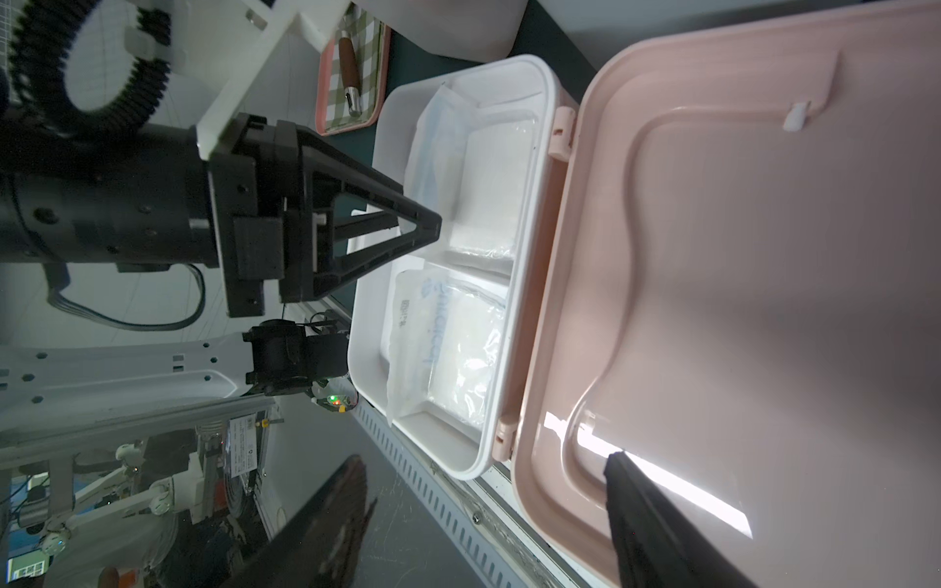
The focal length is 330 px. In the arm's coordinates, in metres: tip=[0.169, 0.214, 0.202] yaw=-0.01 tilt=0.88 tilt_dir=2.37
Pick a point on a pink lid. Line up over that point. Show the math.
Pink lid: at (736, 352)
Where the gripper would land: (606, 411)
Error right in the image ≈ 0.055 m
Error up in the image ≈ 0.031 m
Image right, in the arm's axes = (cos(yaw), sin(yaw)) = (cos(-0.01), sin(-0.01)) = (1.000, -0.010)
Image up, in the arm's axes = (-sin(yaw), cos(yaw)) = (0.010, 1.000)
Move = error right · image right + error up · image up = 0.055 · (1.000, -0.010) + 0.031 · (0.010, 1.000) = (0.055, 0.030) m
New position = tip + move = (0.169, 0.214) + (0.055, 0.030) = (0.224, 0.244) m
Distance to move = √(0.055² + 0.030²) = 0.063 m
Lined up before the move (within 0.02 m)? 0.063 ≥ 0.02, so no
